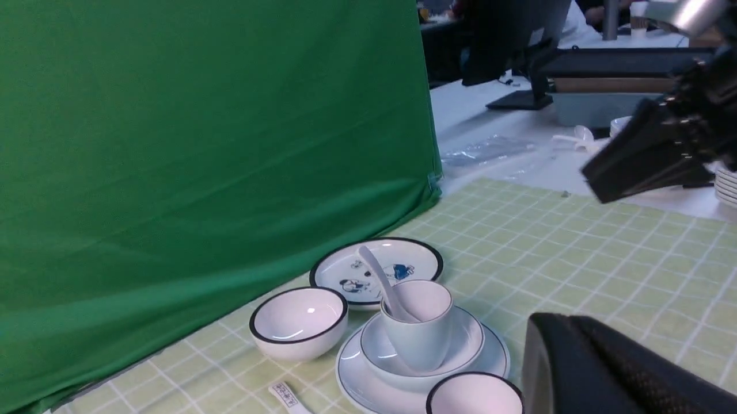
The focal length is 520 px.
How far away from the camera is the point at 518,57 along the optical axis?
5.659 feet

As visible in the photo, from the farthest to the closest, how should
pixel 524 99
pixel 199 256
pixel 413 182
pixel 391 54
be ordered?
pixel 524 99 > pixel 413 182 > pixel 391 54 > pixel 199 256

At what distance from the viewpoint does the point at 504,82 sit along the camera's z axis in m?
1.997

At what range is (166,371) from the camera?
0.610m

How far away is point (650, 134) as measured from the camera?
354 millimetres

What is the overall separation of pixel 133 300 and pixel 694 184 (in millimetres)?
894

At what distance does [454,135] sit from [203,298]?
90.5cm

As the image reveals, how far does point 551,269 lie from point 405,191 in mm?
306

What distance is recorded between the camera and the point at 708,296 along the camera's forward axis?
61.9cm

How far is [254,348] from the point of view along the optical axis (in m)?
0.629

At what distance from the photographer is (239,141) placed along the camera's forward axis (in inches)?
27.35

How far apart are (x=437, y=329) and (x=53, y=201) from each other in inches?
16.80

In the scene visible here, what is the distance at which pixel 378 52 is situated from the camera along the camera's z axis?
2.720ft

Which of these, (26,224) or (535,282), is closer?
(26,224)

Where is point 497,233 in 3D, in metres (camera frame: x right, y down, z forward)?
(0.205, 0.032, 0.838)

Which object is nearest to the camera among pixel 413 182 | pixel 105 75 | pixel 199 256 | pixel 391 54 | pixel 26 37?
pixel 26 37

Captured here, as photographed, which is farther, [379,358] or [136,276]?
[136,276]

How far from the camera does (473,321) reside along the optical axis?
54.9 cm

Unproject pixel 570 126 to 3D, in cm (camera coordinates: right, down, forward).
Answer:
(51.8, -22.5, 134.7)

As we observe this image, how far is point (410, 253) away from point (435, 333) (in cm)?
28.9

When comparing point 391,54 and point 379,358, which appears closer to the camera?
point 379,358

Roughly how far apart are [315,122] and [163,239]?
27.4 cm

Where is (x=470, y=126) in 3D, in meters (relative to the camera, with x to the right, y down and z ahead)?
(0.284, -0.248, 1.473)
